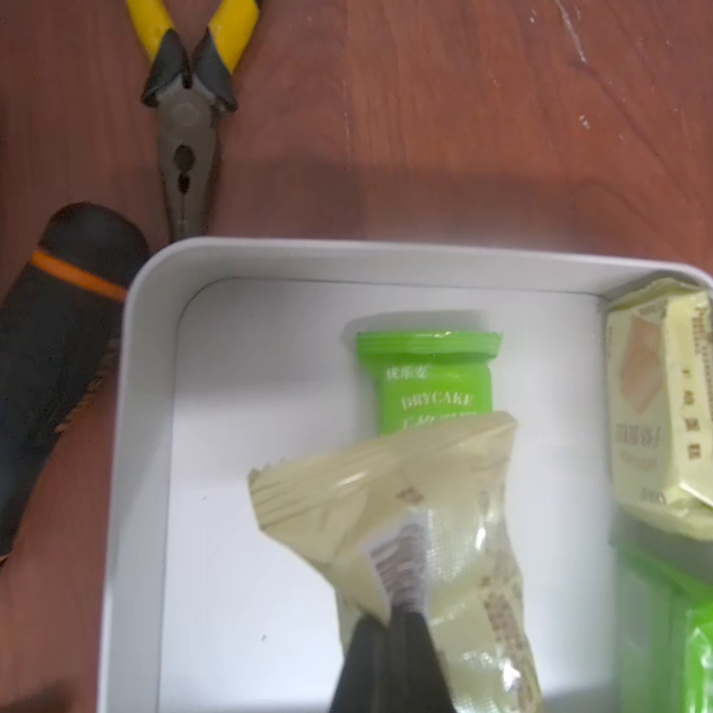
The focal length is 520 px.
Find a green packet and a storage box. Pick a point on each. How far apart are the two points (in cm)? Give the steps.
Green packet: at (431, 368), depth ≈ 18.8 cm
Storage box: at (247, 387), depth ≈ 19.7 cm
Gap in the image plane ≈ 7.0 cm
Depth gap = 19.7 − 18.8 = 0.9 cm
Distance = √(gap in the image plane² + depth gap²) = √(7.0² + 0.9²) = 7.1 cm
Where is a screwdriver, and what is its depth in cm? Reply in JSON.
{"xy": [52, 339], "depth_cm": 16.1}
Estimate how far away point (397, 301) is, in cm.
20.8
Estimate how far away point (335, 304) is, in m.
0.20
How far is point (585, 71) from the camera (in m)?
0.23
